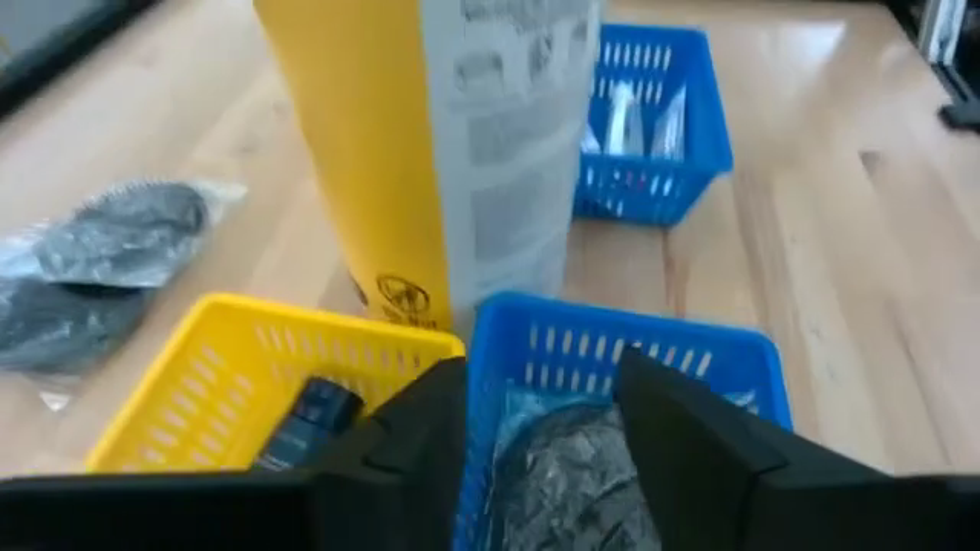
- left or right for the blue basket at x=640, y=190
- I'd say right.
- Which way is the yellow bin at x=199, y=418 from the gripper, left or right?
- Left, I think.
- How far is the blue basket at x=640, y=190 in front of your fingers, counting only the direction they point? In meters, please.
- 0.179 meters from the fingertips.
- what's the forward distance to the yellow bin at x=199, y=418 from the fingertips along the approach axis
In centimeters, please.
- Looks like 7.1 centimeters.
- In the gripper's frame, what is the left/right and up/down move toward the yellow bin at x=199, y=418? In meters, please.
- It's 0.130 meters to the left and 0.065 meters down in the gripper's frame.
